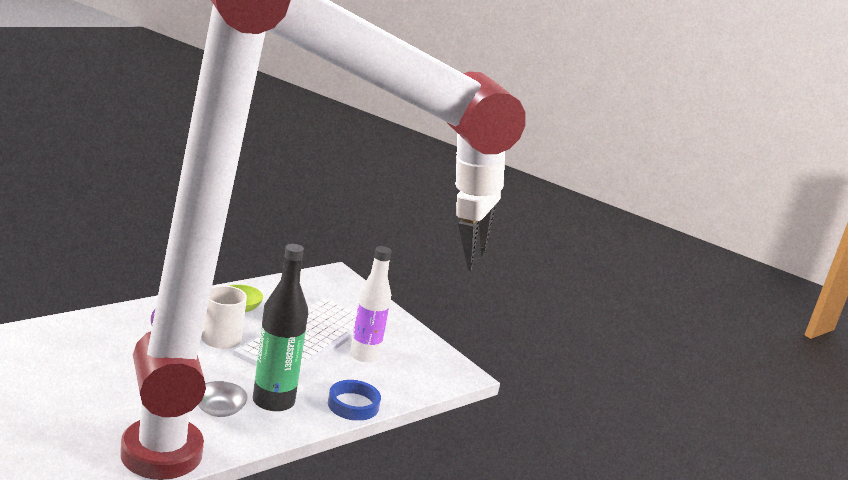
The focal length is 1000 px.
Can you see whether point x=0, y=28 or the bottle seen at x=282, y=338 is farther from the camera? point x=0, y=28
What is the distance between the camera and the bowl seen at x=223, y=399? roughly 1.74 m
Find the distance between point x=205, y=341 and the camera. roughly 1.90 m
